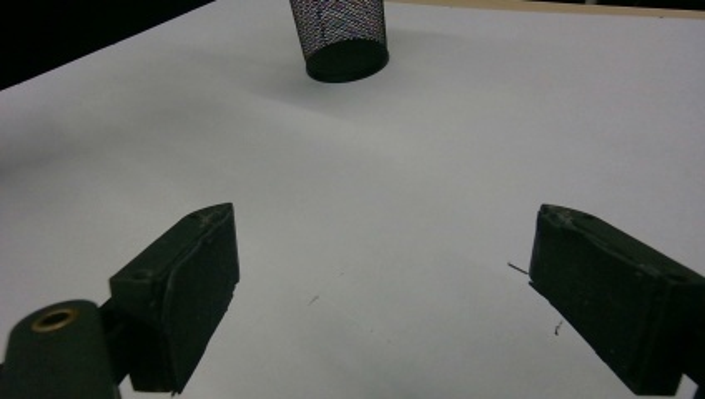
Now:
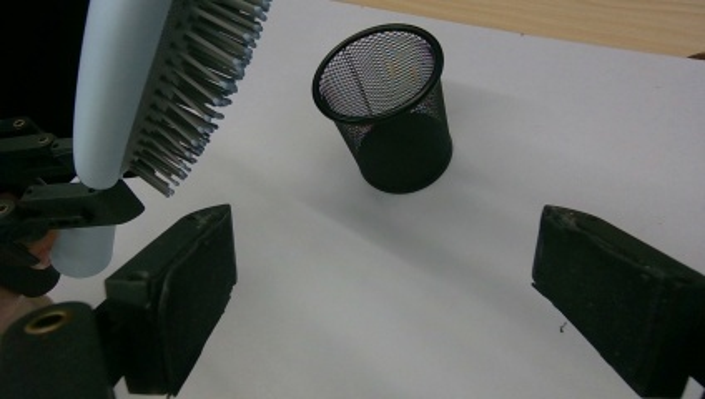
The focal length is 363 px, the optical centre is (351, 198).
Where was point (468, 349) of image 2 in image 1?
[386, 164]
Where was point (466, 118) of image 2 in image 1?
[403, 45]
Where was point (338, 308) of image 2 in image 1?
[266, 149]
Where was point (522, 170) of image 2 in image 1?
[445, 67]
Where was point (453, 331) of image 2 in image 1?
[374, 155]
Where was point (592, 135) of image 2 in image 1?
[501, 49]
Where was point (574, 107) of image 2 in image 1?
[488, 37]
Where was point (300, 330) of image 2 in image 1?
[223, 165]
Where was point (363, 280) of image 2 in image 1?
[295, 131]
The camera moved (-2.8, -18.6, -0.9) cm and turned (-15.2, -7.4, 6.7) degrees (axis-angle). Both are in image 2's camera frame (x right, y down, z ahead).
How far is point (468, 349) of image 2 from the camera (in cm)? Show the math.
In image 1: (386, 164)
Lens distortion: small
With the camera's turn undone = (386, 164) rotated by (15.2, 7.4, -6.7) degrees = (428, 53)
Shift in y = 53 - 349 = -296 px
Pixels from centre = 53 - 198 = -145 px
Depth = (focal length * move down - pixels from centre * move ahead) / shift = (363 * (-18.6) - (-145) * (-0.9)) / (-296) = (-6751.8 - 130.5) / (-296) = -6882.3 / (-296) = 23.3 cm
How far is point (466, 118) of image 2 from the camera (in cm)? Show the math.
In image 1: (403, 45)
Lens distortion: small
With the camera's turn undone = (403, 45) rotated by (15.2, 7.4, -6.7) degrees = (437, -102)
Shift in y = -102 - 118 = -220 px
Pixels from centre = -102 - 198 = -300 px
Depth = (focal length * move down - pixels from centre * move ahead) / shift = (363 * (-18.6) - (-300) * (-0.9)) / (-220) = (-6751.8 - 270) / (-220) = -7021.8 / (-220) = 31.9 cm
